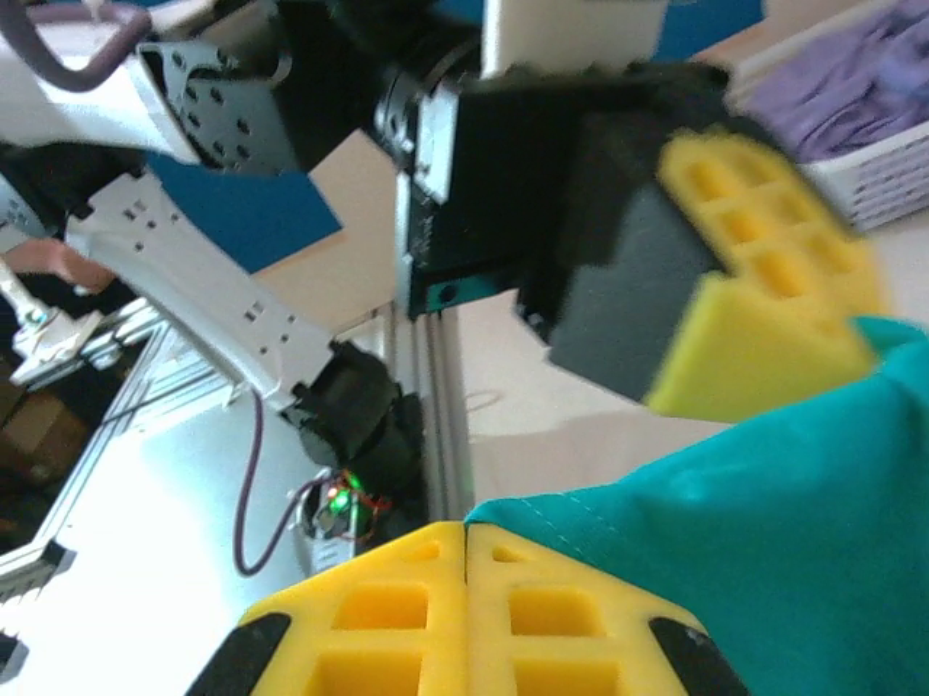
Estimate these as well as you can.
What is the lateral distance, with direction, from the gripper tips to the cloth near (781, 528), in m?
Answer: right by 0.052m
